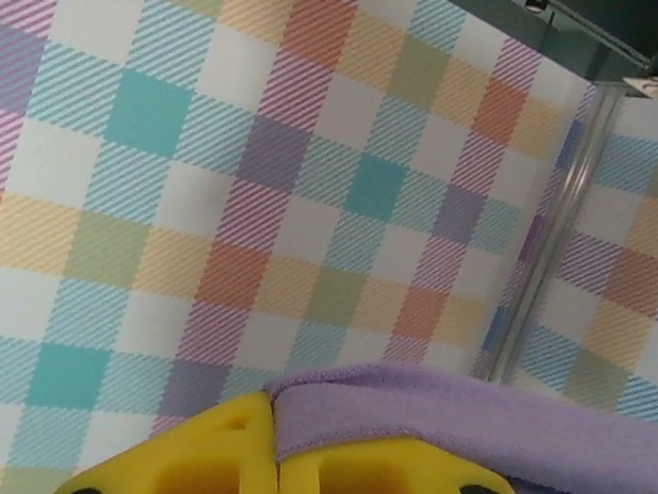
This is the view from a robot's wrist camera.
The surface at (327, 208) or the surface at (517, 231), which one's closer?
surface at (327, 208)

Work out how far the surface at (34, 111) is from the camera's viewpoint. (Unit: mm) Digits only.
588

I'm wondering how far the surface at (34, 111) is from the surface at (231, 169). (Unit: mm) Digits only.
245

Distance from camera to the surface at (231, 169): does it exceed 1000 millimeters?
No

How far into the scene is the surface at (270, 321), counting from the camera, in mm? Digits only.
830

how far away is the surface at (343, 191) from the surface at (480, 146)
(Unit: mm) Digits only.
252

